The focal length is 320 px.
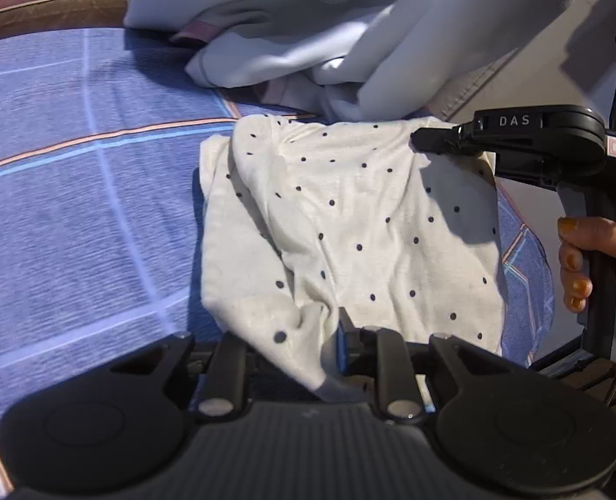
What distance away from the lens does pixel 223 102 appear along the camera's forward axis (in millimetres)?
347

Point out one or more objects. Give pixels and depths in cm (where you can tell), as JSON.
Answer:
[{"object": "pale grey cloth", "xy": [306, 24], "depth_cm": 35.4}, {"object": "dotted garment", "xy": [349, 219]}, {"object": "blue checked sheet", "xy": [68, 197], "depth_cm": 19.5}]

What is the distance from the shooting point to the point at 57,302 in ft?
0.500

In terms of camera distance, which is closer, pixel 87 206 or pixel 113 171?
pixel 87 206

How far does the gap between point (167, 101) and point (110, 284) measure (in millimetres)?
224

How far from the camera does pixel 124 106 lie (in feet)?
0.882

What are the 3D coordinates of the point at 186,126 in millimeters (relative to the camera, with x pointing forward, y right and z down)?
(297, -125, -126)

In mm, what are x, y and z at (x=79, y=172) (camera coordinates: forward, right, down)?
(210, -188, -62)

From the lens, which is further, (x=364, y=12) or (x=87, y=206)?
(x=364, y=12)

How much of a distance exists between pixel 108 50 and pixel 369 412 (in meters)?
0.453

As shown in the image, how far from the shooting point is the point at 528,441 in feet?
0.140

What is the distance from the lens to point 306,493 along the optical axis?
40 mm

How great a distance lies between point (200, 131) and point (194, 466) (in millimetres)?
317

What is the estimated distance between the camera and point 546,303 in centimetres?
45.7

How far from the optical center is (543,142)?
13.1 cm

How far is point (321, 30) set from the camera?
0.335m

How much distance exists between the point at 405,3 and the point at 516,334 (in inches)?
15.41

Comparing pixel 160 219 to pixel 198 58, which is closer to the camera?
pixel 160 219
